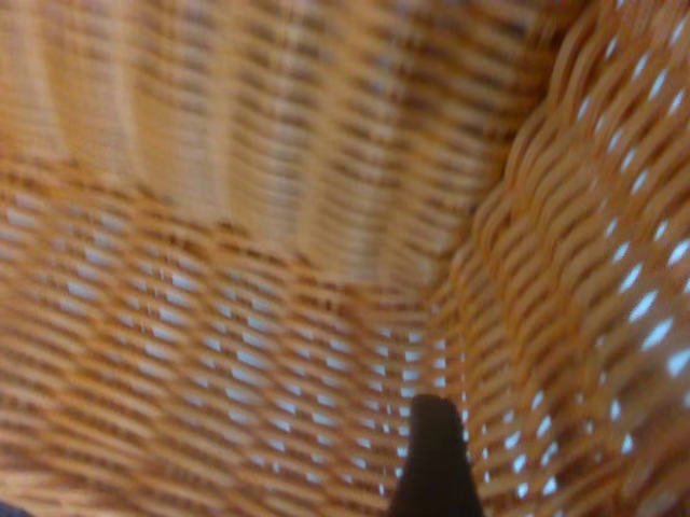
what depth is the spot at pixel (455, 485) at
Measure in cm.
That's 9 cm.
